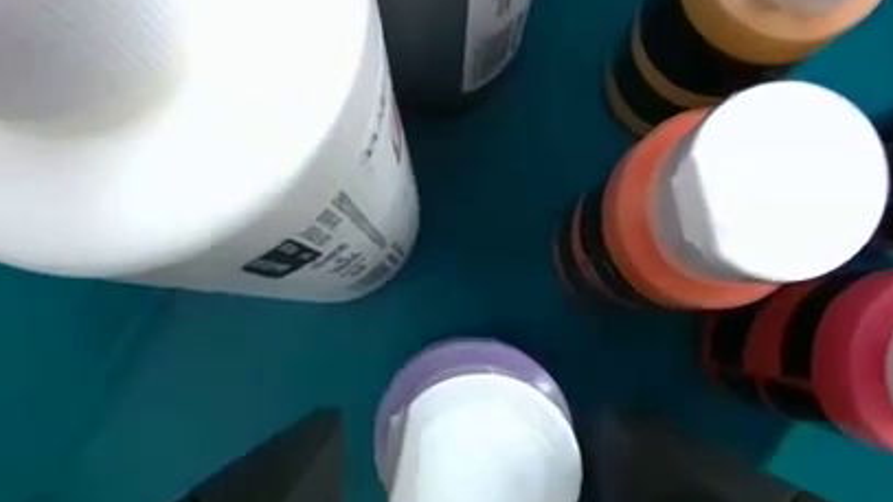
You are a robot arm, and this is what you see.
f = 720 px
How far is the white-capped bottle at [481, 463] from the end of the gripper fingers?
0.6 inches
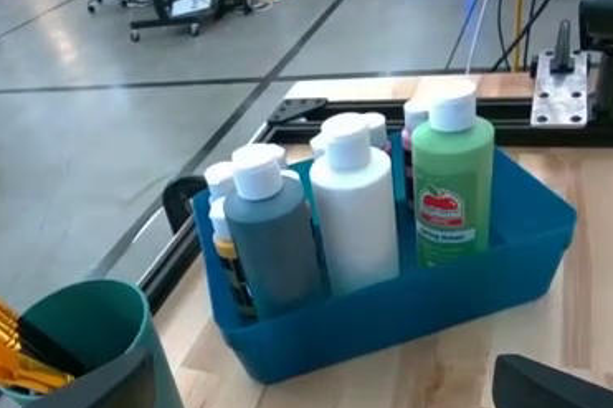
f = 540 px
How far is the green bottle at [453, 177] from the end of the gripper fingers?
9.8 inches
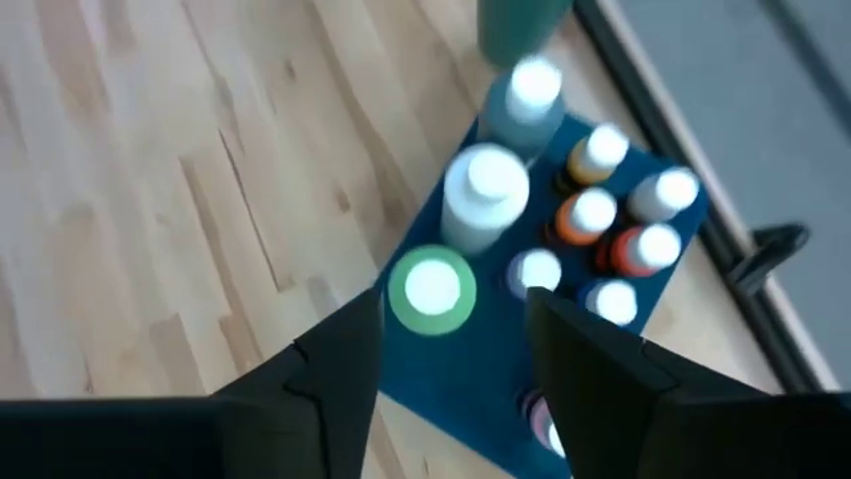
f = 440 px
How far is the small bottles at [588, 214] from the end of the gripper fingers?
8.1 inches
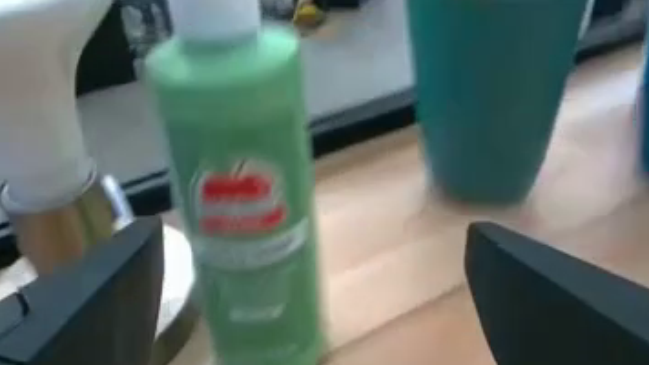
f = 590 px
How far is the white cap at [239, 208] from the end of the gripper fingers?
2.9 inches
